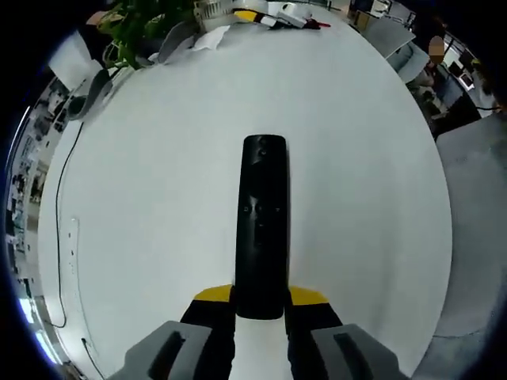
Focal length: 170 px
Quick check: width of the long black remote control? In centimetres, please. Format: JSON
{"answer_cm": 3.7}

